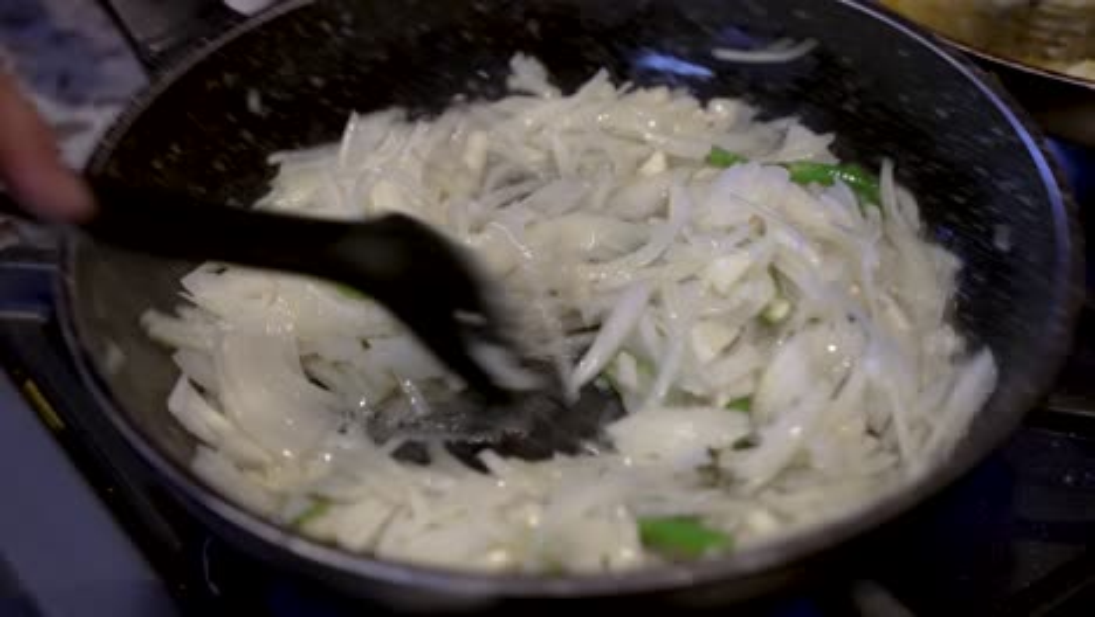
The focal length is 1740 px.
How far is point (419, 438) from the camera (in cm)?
45.3
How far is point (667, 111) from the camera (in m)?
0.53
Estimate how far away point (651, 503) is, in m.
0.42
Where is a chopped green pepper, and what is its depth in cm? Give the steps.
Position in the image: (810, 174)
Edge pixels: (707, 153), (878, 188)
Apparent size = √((878 - 707)² + (188 - 153)²) = 175 px
Real size ≈ 5.0 cm
Depth = focal length × real size / apparent size = 1740 × 5.0 / 175 = 49.7 cm
